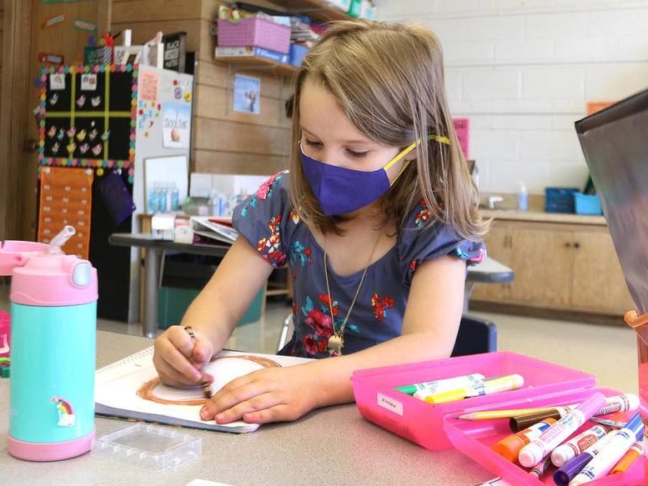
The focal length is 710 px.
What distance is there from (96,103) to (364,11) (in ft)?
7.33

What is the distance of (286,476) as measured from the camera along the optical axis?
0.65 meters

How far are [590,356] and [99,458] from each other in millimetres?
3425

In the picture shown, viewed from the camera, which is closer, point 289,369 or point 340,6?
point 289,369

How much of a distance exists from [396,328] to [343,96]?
431mm

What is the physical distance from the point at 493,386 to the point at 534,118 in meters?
4.53

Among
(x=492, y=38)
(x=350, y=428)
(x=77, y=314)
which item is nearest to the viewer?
(x=77, y=314)

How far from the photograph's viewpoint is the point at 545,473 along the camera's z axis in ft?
2.11

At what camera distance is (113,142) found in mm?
4037

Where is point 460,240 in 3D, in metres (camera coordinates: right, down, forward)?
(0.22, 0.00, 1.13)

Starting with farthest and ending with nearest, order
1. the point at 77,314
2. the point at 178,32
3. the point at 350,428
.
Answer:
the point at 178,32 → the point at 350,428 → the point at 77,314

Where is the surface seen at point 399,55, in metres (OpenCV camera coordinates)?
(0.12, -0.29, 1.10)

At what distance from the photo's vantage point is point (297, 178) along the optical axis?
123cm

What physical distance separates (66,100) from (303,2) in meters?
1.70

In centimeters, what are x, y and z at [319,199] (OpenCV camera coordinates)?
(-1, -7, 113)

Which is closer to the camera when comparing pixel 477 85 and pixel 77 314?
pixel 77 314

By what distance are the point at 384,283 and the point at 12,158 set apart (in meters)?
4.47

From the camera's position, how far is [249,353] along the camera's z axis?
1063 mm

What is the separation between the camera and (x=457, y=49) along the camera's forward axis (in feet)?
17.4

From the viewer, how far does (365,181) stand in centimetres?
111

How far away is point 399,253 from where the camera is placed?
3.92ft

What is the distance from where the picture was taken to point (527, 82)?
507 cm

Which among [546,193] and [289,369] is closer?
[289,369]
